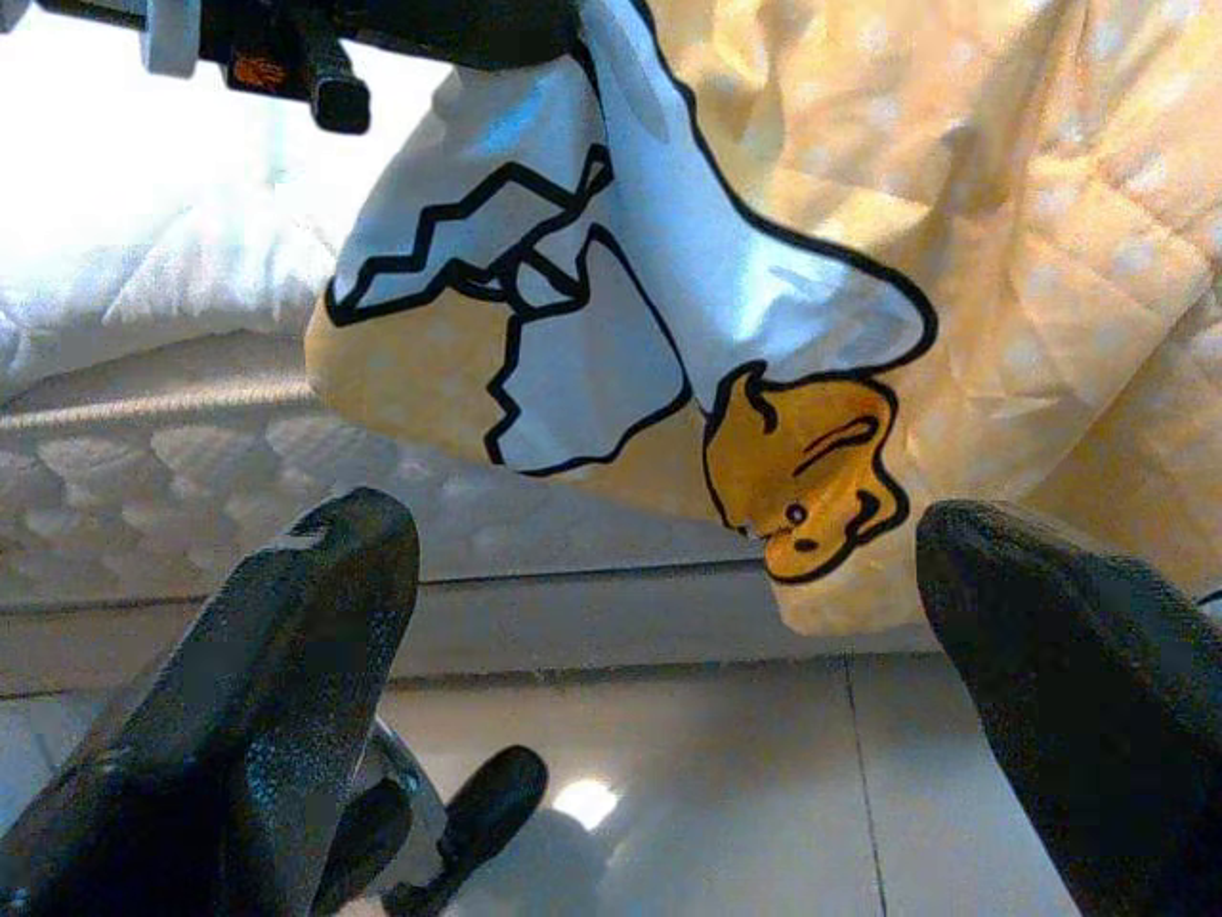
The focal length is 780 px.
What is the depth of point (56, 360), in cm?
37.4
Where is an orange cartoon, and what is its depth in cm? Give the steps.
Position in the image: (802, 470)
Opposite edges: (706, 481), (882, 464)
Span in the image = √((882 − 706)² + (481 − 464)²) = 177 px
Physical span ≈ 8.2 cm
Distance from the camera = focal length × physical span / span in the image = 780 × 8.2 / 177 = 36.1 cm
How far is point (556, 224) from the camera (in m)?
0.292
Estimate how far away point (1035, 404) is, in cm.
27.9
